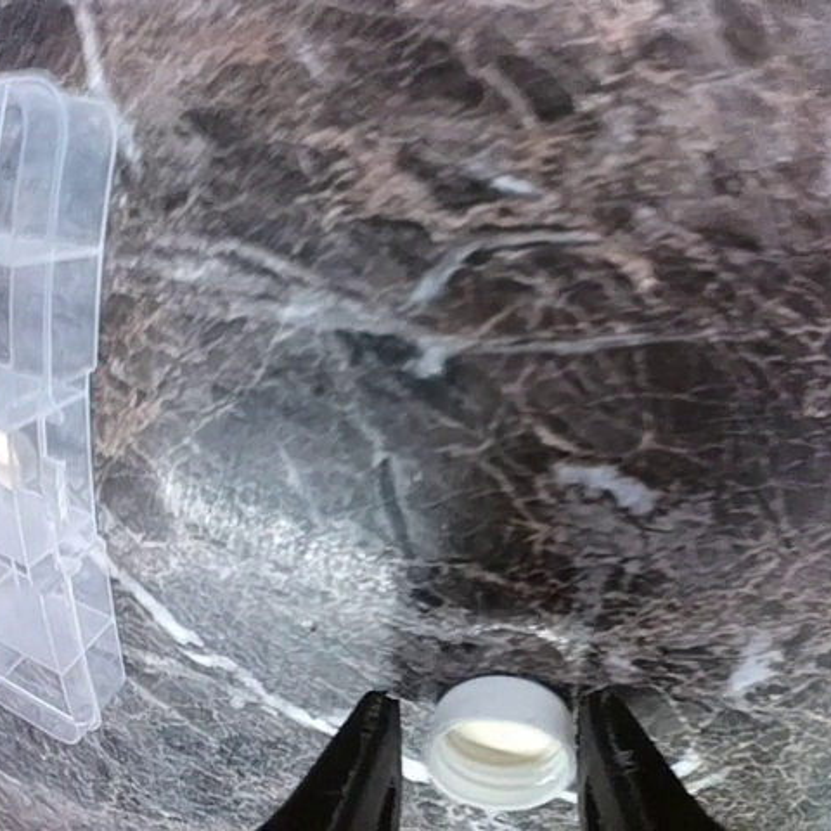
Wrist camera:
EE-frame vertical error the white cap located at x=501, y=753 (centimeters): down 1.2
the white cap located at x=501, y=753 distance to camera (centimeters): 9.8
